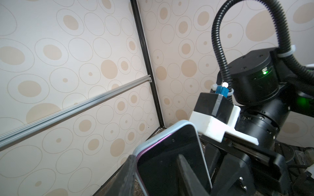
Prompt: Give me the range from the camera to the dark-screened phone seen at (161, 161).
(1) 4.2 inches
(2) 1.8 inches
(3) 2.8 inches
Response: (1) 4.2 inches

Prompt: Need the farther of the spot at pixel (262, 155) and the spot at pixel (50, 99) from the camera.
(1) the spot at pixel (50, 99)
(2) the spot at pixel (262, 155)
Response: (1) the spot at pixel (50, 99)

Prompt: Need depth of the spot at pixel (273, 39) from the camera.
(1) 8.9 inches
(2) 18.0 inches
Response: (2) 18.0 inches

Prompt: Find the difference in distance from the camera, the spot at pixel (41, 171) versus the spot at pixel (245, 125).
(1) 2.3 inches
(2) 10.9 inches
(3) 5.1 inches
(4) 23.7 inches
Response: (2) 10.9 inches

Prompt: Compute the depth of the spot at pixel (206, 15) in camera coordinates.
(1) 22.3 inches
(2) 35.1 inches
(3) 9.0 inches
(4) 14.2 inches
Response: (1) 22.3 inches

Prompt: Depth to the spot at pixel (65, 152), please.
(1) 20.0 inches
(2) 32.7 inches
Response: (1) 20.0 inches

